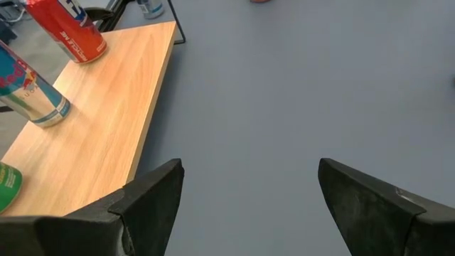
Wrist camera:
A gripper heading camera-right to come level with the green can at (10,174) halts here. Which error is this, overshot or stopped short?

overshot

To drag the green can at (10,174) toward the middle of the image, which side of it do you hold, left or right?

right

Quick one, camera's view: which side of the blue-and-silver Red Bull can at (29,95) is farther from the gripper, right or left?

left

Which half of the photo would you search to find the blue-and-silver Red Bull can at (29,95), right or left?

left

